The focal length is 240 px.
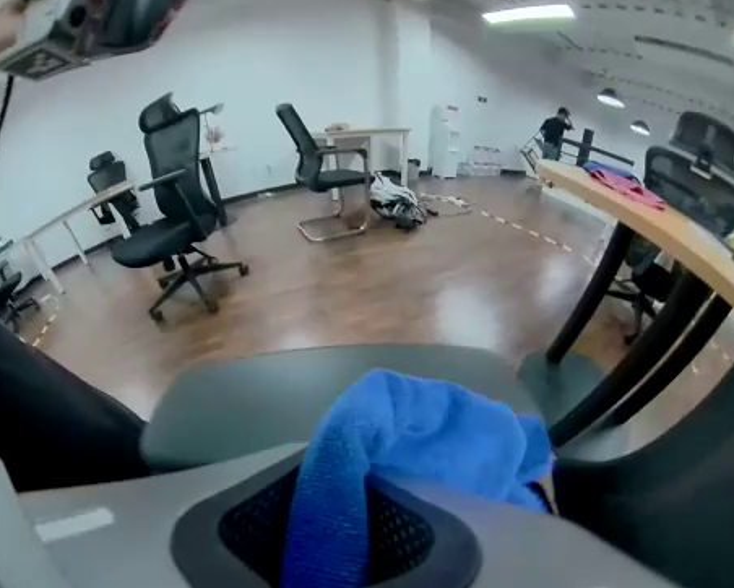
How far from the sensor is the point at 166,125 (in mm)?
962

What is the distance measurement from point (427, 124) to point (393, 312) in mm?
3516

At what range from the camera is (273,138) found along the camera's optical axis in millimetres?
2813

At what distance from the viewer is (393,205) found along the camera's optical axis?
6.780 feet

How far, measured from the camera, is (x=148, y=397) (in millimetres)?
737

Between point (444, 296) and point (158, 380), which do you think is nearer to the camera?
point (158, 380)

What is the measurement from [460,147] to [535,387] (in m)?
3.867

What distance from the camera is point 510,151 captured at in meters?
4.273

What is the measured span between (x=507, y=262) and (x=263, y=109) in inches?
125.14

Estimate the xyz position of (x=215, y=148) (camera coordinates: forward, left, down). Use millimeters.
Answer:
(2004, 1441, -1495)

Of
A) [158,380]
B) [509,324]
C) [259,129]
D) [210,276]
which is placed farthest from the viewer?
[259,129]

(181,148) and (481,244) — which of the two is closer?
(181,148)

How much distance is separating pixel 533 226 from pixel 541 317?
4.936ft

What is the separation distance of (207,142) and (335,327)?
233.2 centimetres

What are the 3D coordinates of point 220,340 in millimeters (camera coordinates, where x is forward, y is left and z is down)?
(1015, 694, 208)

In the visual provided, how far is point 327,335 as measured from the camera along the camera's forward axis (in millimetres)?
1053

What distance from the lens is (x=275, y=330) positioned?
3.521 ft

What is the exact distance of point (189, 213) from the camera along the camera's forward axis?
0.958 metres

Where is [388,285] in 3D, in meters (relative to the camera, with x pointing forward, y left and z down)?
(1.365, -0.122, -0.051)

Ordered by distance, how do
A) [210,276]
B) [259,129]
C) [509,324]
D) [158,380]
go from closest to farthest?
[158,380] → [509,324] → [210,276] → [259,129]

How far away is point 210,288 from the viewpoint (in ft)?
4.457

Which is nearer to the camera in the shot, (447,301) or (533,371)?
(533,371)

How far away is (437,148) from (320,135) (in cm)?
202.2
